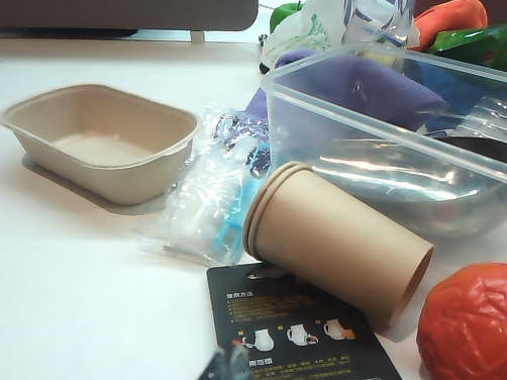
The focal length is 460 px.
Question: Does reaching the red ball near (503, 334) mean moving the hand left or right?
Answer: right

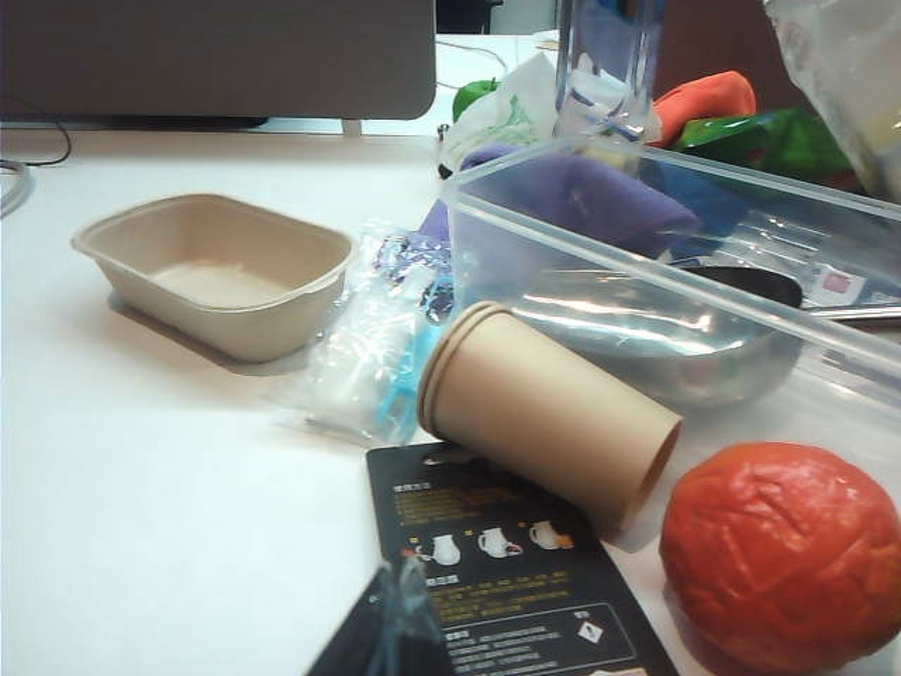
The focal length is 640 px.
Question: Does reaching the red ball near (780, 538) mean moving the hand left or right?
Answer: right

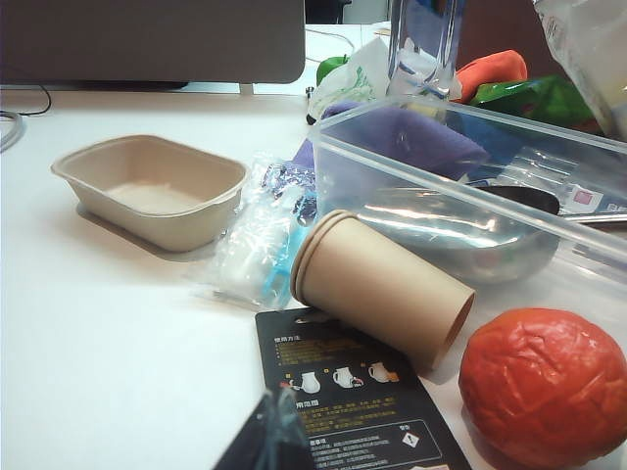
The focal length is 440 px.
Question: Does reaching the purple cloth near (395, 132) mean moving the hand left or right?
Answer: right

